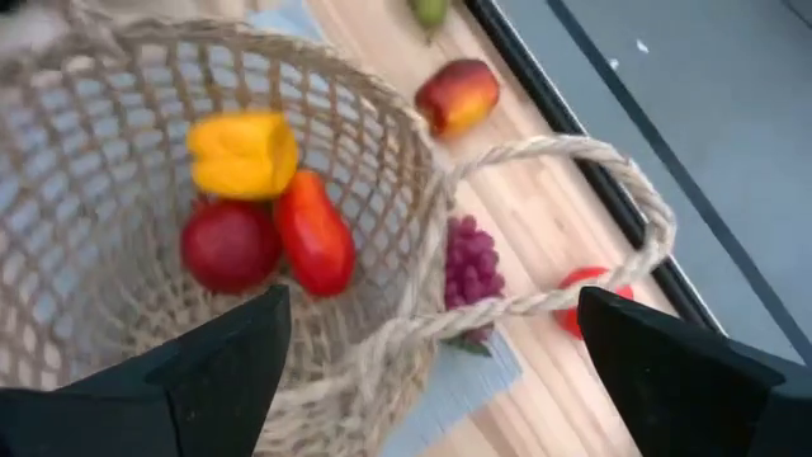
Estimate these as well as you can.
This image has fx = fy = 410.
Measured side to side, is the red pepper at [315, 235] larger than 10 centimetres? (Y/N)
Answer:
N.
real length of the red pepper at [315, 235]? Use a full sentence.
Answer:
At its longest, the red pepper at [315, 235] measures roughly 10.6 centimetres.
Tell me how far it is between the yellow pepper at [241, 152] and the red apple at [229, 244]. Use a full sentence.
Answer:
Going straight from the yellow pepper at [241, 152] to the red apple at [229, 244] covers 8.4 centimetres.
